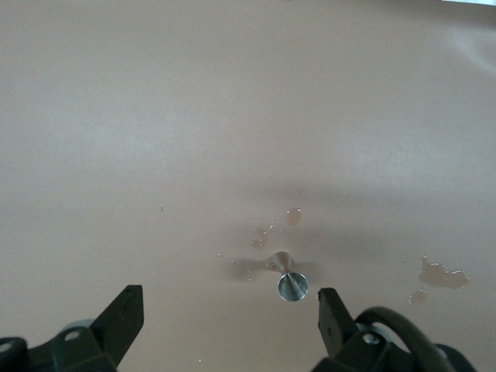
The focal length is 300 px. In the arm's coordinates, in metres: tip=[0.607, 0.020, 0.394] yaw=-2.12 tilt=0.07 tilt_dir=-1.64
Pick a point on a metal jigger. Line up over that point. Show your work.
Metal jigger: at (293, 284)
Spot straight below the gripper: (232, 210)
Gap right in the picture ≈ 0.095 m
Gap up in the picture ≈ -0.109 m
Picture right, in the arm's axes = (cos(yaw), sin(yaw)) = (cos(-2.12), sin(-2.12)) = (-0.522, -0.853)
Picture up, in the arm's axes = (-sin(yaw), cos(yaw)) = (0.853, -0.522)
Move = gap right × picture right + gap up × picture up = 0.095 × (-0.522, -0.853) + (-0.109) × (0.853, -0.522) = (-0.143, -0.024) m
Goal = tip + move = (0.607, 0.020) + (-0.143, -0.024) = (0.464, -0.004) m
Distance to move = √((-0.143)² + (-0.024)²) = 0.145 m
Lined up to begin with (within 0.02 m)? 0.145 ≥ 0.02, so no
